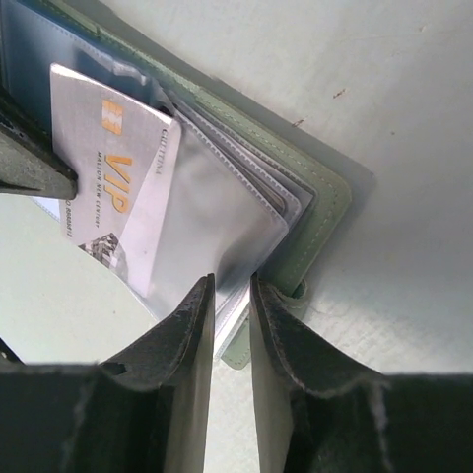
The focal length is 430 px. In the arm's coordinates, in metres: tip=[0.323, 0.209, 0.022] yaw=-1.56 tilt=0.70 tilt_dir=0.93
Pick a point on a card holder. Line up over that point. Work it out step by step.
Card holder: at (292, 167)
Where the gripper would land: (236, 280)
Gap right in the picture ≈ 0.016 m
Gap up in the picture ≈ 0.044 m
Picture right, in the arm's axes = (cos(yaw), sin(yaw)) = (cos(-1.56), sin(-1.56)) = (0.011, -1.000)
Picture up, in the arm's axes = (-sin(yaw), cos(yaw)) = (1.000, 0.011)
Move = gap right × picture right + gap up × picture up = 0.016 × (0.011, -1.000) + 0.044 × (1.000, 0.011) = (0.044, -0.016) m
New position = tip + move = (0.323, 0.209) + (0.044, -0.016) = (0.367, 0.193) m
Distance to move = √(0.044² + (-0.016)²) = 0.047 m
Lined up before the move (within 0.02 m)? 0.047 ≥ 0.02, so no
